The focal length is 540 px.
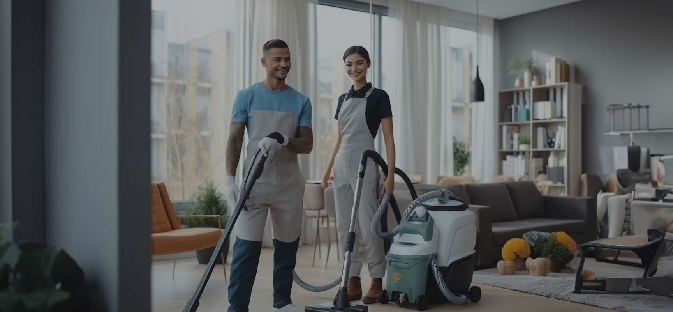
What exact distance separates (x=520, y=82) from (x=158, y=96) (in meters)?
5.08

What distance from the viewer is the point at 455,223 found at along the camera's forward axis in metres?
3.29

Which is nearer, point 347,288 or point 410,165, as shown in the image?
point 347,288

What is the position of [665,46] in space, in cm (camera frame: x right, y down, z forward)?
(382, -127, 623)

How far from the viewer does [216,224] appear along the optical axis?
5.21 m

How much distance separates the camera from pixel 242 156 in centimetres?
602

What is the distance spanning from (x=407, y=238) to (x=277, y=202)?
915mm

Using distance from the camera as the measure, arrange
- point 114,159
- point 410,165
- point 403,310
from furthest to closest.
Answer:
1. point 410,165
2. point 403,310
3. point 114,159

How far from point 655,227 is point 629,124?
6.35 ft

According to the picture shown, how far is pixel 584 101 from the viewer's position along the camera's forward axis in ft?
23.8

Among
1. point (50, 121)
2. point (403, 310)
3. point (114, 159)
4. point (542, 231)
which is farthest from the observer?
point (542, 231)

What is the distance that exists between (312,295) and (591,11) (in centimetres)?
571

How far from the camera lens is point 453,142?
26.1 feet

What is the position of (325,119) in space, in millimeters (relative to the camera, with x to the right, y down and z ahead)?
(-147, -466, 6867)

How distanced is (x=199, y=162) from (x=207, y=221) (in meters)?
0.94

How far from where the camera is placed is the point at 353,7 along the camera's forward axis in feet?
23.0

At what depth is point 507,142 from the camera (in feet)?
26.6

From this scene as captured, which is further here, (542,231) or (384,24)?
(384,24)

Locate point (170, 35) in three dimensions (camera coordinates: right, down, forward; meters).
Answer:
(-1.71, -1.23, 5.50)

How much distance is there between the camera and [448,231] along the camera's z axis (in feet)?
10.7

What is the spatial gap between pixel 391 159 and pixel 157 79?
10.3 feet

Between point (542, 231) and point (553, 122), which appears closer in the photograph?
point (542, 231)

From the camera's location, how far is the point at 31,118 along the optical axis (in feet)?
5.56
